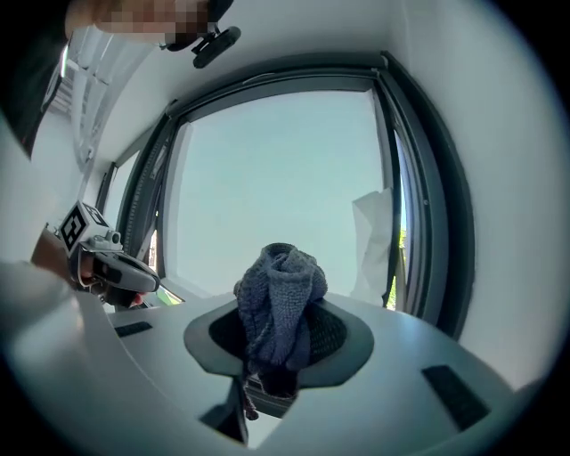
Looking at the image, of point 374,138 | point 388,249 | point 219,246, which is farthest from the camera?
point 219,246

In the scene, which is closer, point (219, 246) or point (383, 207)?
point (383, 207)

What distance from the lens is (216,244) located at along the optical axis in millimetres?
402

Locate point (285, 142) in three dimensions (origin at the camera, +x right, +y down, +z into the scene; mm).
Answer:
(2, -241, 356)

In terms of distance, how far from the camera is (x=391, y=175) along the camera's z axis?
239mm

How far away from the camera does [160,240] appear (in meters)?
0.445

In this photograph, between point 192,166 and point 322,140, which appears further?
point 192,166

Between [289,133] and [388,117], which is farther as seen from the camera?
[289,133]

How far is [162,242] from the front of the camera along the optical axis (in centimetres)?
45.2

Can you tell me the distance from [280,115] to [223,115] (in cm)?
24.6

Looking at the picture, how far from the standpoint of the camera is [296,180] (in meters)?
0.345

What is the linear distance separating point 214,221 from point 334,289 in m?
0.405

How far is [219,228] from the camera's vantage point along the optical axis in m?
0.401

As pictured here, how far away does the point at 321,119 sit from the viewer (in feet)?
1.082

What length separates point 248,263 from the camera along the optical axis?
0.372m

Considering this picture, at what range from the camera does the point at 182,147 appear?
0.444m

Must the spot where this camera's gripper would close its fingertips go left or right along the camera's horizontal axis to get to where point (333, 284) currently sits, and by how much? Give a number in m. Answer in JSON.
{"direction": "right", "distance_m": 0.128}

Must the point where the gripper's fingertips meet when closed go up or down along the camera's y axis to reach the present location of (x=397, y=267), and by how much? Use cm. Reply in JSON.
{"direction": "down", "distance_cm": 3.7}

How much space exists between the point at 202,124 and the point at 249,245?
55.0 cm

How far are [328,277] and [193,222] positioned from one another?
1.551 ft

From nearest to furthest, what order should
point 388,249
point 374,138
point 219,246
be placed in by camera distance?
point 388,249 → point 374,138 → point 219,246

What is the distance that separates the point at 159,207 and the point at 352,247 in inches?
26.97

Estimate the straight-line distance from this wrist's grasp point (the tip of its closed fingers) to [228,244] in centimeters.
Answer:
32.9

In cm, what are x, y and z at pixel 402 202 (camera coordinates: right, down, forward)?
(25.0, -4.7, 23.1)

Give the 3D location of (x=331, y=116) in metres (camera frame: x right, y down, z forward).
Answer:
(0.138, -0.321, 0.322)

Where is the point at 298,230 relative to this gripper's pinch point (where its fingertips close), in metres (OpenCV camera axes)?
(0.042, -0.039, 0.232)

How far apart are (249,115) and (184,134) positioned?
318mm
